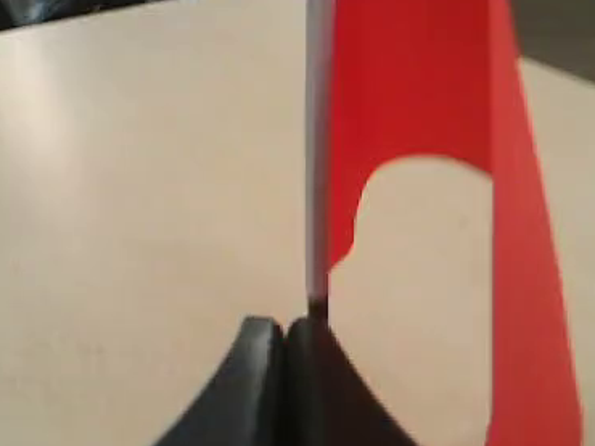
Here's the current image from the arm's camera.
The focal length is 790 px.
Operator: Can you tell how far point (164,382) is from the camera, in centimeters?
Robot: The depth is 33.2 cm.
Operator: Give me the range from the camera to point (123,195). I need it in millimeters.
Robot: Its depth is about 468 mm.
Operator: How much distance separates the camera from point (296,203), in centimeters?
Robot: That's 44.8 cm.
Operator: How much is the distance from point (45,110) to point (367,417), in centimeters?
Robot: The distance is about 54.2 cm.
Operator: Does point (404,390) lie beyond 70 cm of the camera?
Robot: no
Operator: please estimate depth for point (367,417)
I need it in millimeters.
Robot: I'd estimate 89 mm.
